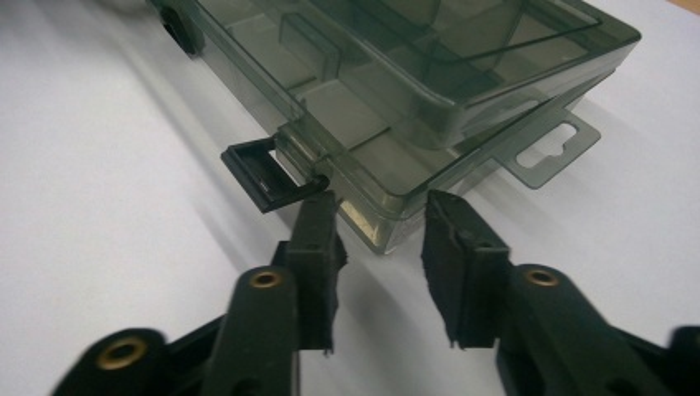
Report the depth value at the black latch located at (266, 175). 0.115 meters
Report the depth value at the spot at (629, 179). 0.164 meters
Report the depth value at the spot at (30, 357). 0.106 meters
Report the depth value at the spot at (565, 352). 0.050 meters
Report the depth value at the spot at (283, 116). 0.123 meters
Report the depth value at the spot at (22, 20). 0.192 meters
